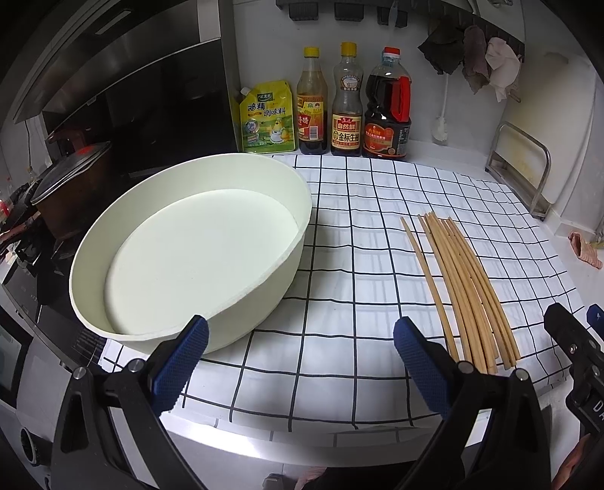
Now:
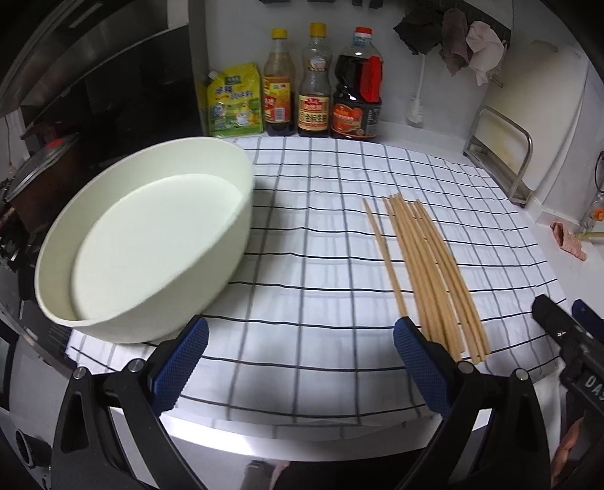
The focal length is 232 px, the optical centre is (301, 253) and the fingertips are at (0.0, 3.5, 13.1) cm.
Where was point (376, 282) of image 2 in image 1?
[419, 296]
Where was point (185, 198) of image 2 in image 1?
[229, 213]
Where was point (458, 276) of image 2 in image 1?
[489, 289]
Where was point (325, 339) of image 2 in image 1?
[378, 350]
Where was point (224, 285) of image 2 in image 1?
[279, 301]
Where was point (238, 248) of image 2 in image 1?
[296, 266]
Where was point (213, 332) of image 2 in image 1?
[268, 345]
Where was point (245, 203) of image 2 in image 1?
[306, 222]
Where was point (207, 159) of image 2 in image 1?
[249, 175]
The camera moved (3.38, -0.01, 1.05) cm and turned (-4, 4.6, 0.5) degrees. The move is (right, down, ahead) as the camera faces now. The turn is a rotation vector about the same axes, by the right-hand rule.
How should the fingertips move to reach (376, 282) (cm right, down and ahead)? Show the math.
In image 1: (419, 296)
Lens distortion: too large to triangulate
Estimated depth ≈ 22.3 cm
Right of the camera ≈ 7.5 cm
Down from the camera ≈ 3.0 cm
From the fingertips = (right, down, depth) - fingertips = (7.5, 3.0, 22.3) - (0.0, 3.5, 13.1) = (7.5, -0.5, 9.2) cm
Between the fingers? no
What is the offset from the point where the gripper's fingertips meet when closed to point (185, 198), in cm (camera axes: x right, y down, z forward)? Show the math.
In image 1: (229, 213)
Lens distortion: too large to triangulate
Estimated depth ≈ 27.3 cm
Right of the camera ≈ -15.3 cm
Down from the camera ≈ -7.3 cm
From the fingertips = (right, down, depth) - fingertips = (-15.3, -7.3, 27.3) - (0.0, 3.5, 13.1) = (-15.3, -10.8, 14.2) cm
Between the fingers? no
